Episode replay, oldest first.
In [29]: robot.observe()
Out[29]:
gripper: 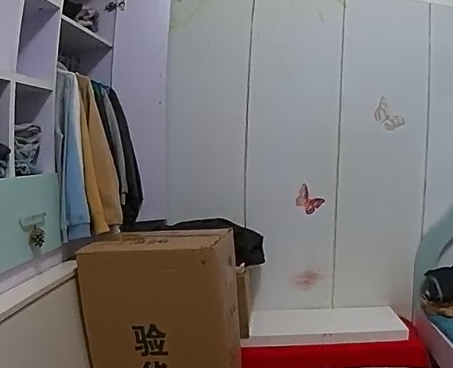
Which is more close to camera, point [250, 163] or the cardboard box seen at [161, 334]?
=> the cardboard box seen at [161, 334]
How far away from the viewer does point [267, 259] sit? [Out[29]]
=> Somewhere near 6.1 ft.
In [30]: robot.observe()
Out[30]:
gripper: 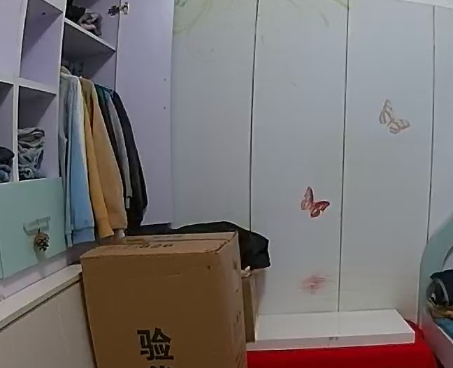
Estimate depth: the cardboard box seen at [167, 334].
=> 3.8 ft from the camera.
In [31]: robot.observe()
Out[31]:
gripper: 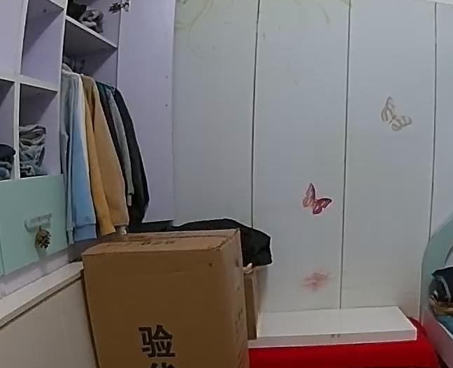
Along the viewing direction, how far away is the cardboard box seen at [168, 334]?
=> 3.8 ft from the camera.
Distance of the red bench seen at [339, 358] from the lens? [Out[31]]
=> I'd estimate 4.7 ft.
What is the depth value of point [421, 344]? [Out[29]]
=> Maybe 4.7 ft.
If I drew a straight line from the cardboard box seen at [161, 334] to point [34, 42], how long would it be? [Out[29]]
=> It's about 3.5 ft.
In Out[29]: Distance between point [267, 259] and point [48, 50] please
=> Around 4.1 ft, point to point.
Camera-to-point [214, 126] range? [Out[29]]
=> It's 6.1 ft away.
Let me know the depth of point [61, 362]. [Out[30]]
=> 3.4 ft from the camera.
